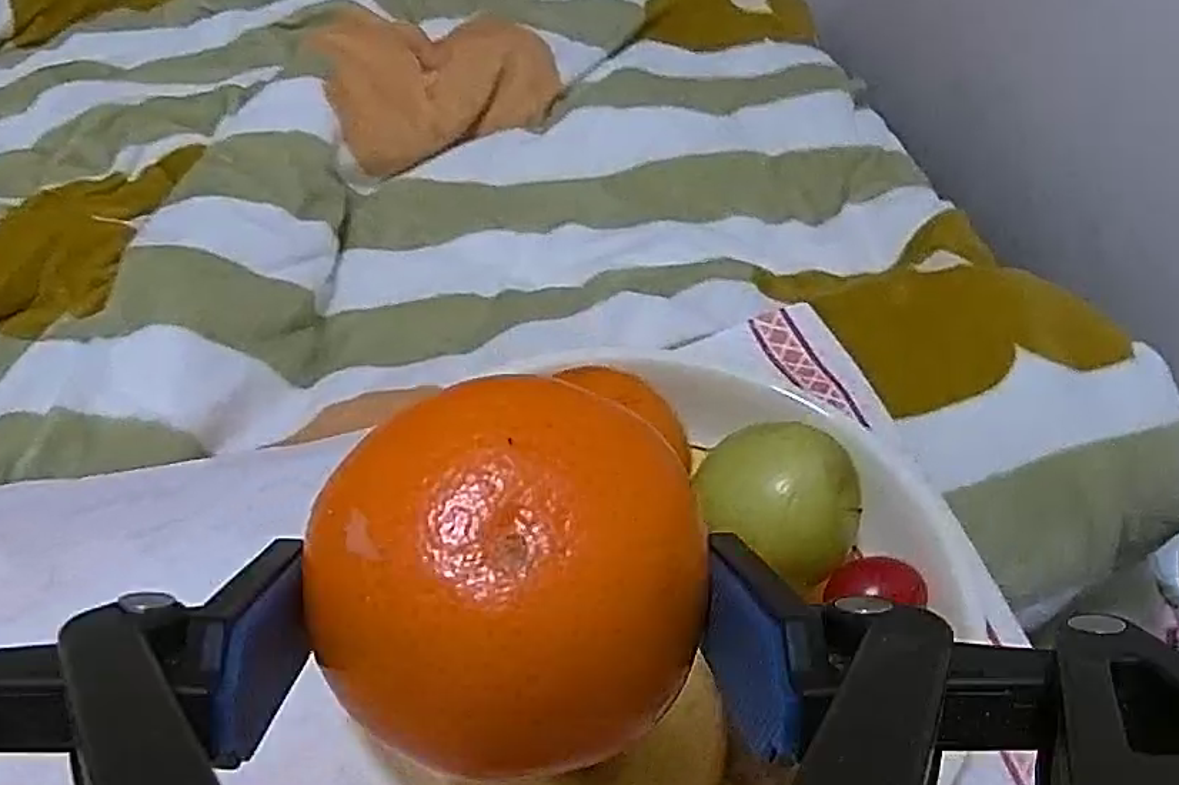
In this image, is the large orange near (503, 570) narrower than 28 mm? No.
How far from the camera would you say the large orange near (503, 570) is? 124 mm.
